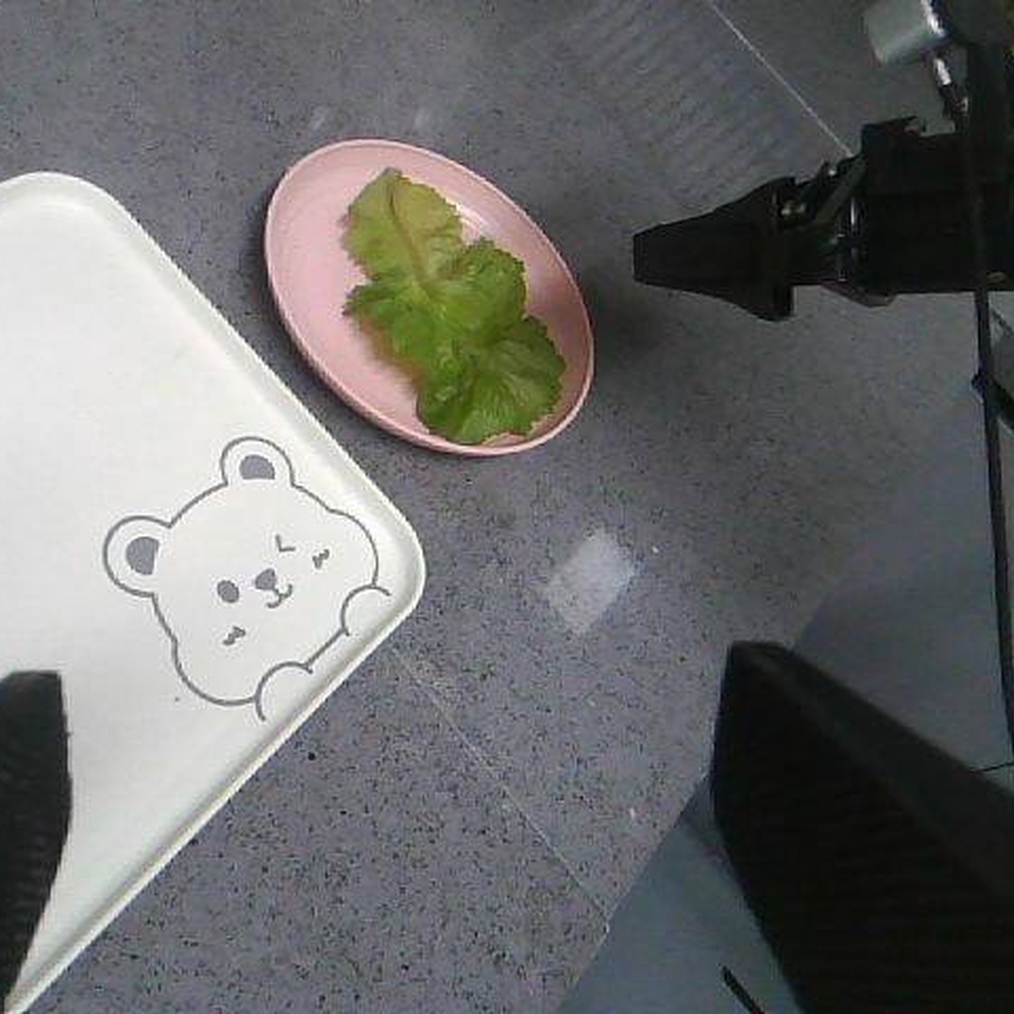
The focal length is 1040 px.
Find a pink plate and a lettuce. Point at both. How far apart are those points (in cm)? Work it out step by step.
Pink plate: pixel (311, 269), depth ≈ 54.2 cm
Lettuce: pixel (442, 296), depth ≈ 55.8 cm
Difference in the image plane ≈ 7.0 cm
Depth difference = 55.8 - 54.2 = 1.6 cm
Straight-line distance = sqrt(difference in the image plane^2 + depth difference^2) = sqrt(7.0^2 + 1.6^2) = 7.2 cm
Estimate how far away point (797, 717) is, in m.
0.10
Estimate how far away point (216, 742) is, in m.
0.41
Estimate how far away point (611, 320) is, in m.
0.65
